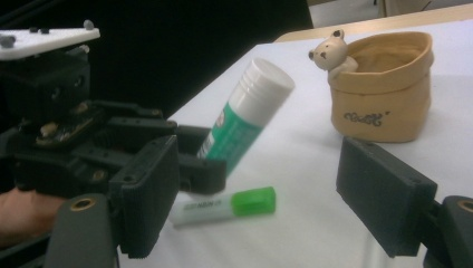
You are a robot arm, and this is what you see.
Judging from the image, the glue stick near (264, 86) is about 2 inches long.
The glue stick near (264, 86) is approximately 1 inch in width.
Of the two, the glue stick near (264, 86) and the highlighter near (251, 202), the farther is the highlighter.
